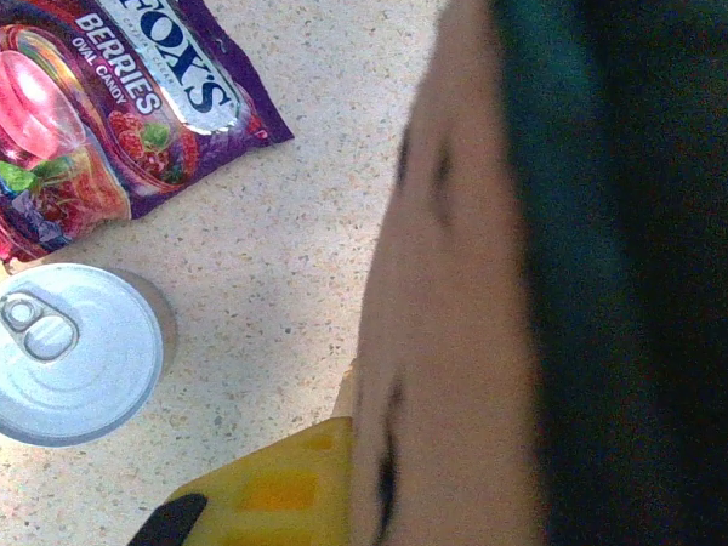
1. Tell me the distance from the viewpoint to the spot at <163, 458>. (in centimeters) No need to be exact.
It's about 25 cm away.
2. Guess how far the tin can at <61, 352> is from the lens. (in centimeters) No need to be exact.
Approximately 19 cm.
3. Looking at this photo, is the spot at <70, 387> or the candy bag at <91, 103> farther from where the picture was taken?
It's the candy bag at <91, 103>.
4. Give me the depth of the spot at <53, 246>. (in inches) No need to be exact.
About 9 in.
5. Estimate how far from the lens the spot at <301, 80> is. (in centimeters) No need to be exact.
It's 28 cm away.
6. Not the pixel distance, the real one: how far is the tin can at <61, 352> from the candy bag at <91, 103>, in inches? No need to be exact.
They're about 5 in apart.
